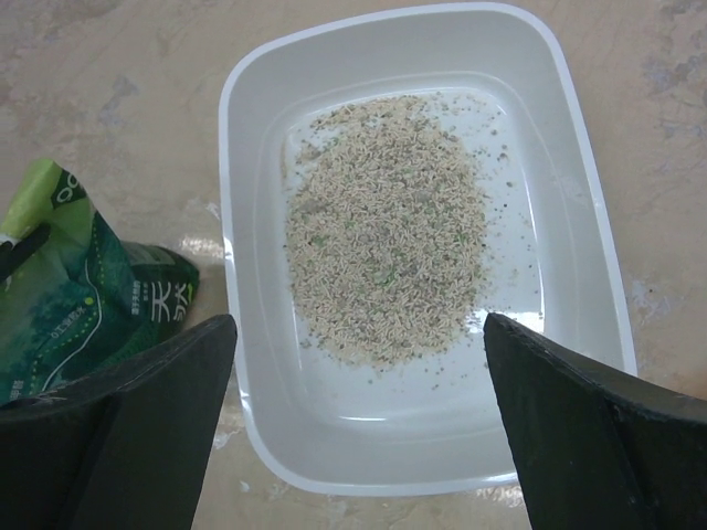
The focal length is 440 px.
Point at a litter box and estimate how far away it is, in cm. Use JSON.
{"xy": [339, 430], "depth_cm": 37.0}
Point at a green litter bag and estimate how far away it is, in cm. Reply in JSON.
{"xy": [94, 298], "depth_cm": 28.0}
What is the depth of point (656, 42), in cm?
40.4
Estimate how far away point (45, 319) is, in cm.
25.5
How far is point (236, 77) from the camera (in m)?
0.35
